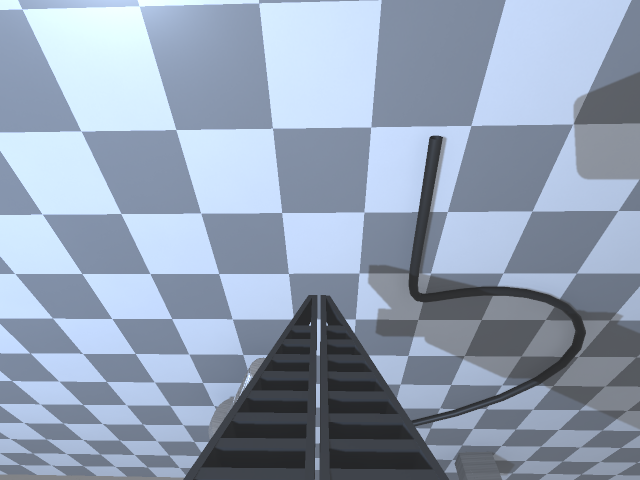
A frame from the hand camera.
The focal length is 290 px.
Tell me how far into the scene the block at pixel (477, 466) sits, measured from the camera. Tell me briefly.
0.312 metres.
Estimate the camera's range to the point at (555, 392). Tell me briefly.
The point at (555, 392) sits about 0.245 metres away.
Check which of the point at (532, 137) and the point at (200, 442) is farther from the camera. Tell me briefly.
The point at (200, 442) is further.
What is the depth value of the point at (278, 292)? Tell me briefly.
The point at (278, 292) sits about 0.182 metres away.
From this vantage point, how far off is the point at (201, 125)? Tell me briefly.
Estimated at 0.124 metres.
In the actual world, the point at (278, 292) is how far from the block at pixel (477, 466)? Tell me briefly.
Estimated: 0.312 metres.
